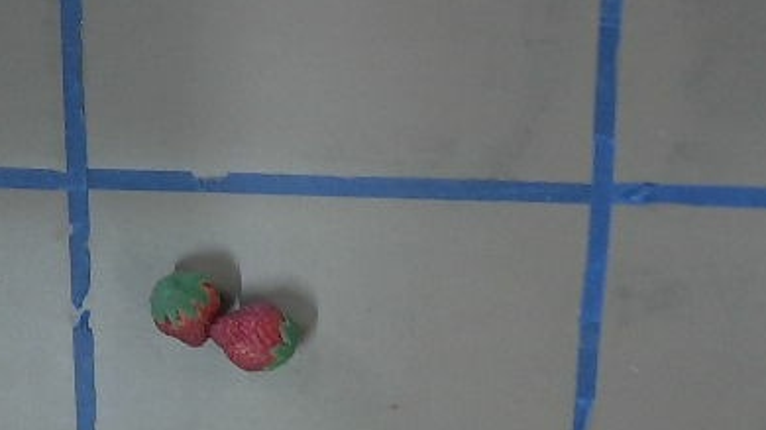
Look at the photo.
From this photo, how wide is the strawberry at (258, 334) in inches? 1.3 inches.
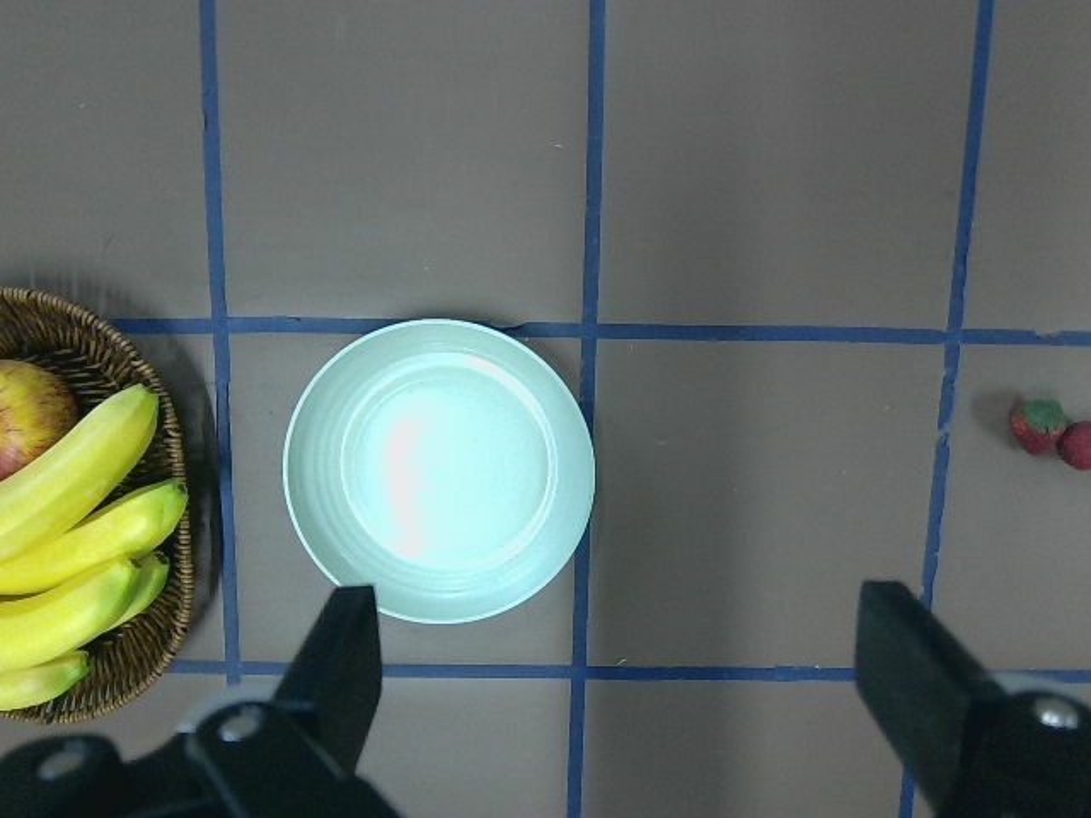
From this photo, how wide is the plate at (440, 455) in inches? 7.7 inches.
